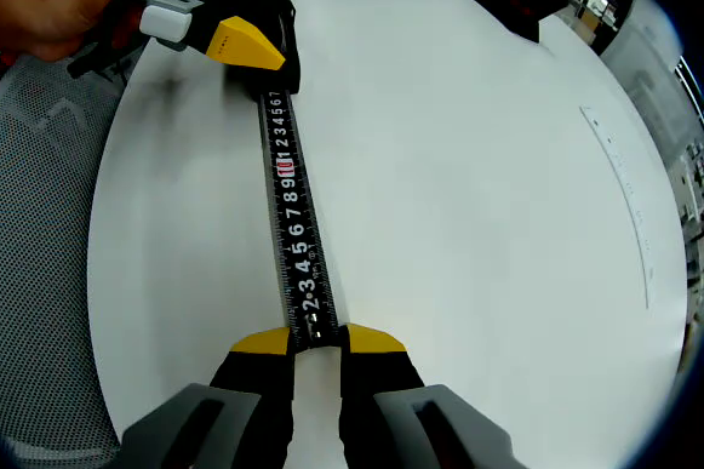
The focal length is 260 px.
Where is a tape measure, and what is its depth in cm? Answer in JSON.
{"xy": [307, 291], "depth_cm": 11.3}
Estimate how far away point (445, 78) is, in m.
0.193
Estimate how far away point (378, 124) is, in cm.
17.6
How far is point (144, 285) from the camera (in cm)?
13.8
